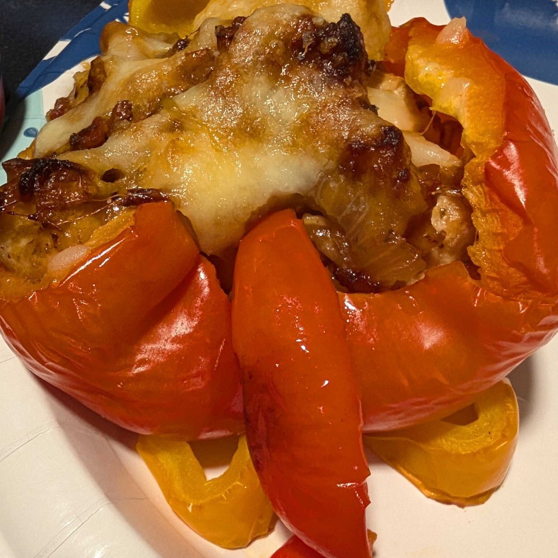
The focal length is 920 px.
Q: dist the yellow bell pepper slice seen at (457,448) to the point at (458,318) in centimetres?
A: Somewhere around 3.3 centimeters.
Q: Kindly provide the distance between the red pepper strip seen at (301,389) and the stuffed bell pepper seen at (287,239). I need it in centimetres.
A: About 2.7 centimeters apart.
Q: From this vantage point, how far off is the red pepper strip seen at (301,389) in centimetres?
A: Estimated at 16.1 centimeters.
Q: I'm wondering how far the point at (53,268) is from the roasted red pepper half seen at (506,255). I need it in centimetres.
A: It comes to 8.2 centimeters.
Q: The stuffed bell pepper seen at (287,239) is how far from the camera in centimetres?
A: Roughly 16.5 centimeters.
